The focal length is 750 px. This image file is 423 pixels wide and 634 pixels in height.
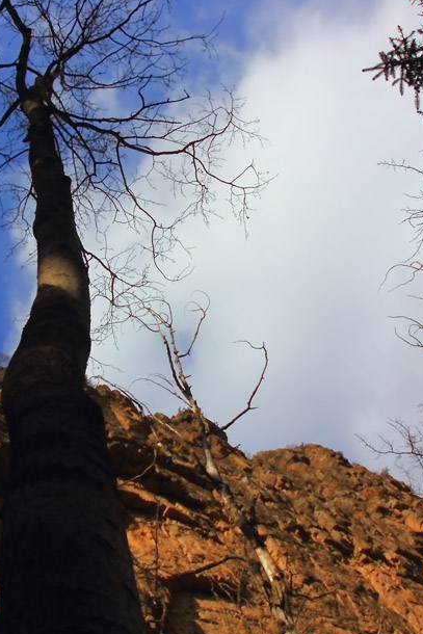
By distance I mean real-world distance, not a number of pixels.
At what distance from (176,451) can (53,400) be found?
10604mm

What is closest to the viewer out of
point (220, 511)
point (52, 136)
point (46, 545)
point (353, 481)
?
point (46, 545)

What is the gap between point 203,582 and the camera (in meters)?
10.1

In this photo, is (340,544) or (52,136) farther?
(340,544)

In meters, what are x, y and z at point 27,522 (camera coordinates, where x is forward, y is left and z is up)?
(1.82, 0.45, -0.50)

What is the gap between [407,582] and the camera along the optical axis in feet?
42.0

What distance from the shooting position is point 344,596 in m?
11.5

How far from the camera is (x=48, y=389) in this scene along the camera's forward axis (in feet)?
7.74

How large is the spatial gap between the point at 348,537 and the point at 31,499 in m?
12.5

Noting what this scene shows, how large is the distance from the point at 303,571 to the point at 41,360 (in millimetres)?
9974

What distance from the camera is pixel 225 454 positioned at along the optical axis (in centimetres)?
1496

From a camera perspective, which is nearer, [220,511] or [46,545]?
[46,545]

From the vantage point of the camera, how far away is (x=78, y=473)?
1991mm

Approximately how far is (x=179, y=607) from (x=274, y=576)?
477 centimetres

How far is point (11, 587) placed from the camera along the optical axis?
168 cm

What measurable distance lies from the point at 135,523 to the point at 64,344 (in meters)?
8.44

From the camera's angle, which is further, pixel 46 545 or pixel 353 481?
pixel 353 481

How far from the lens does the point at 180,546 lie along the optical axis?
10575 mm

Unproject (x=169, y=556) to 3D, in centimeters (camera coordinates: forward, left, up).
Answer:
(1027, 58, -327)

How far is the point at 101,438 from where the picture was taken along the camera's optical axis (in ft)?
7.41

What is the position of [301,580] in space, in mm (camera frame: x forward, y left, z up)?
(11291, -1326, -3908)

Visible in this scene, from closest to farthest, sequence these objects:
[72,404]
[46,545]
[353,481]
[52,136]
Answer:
1. [46,545]
2. [72,404]
3. [52,136]
4. [353,481]

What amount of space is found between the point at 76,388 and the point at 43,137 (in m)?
2.76
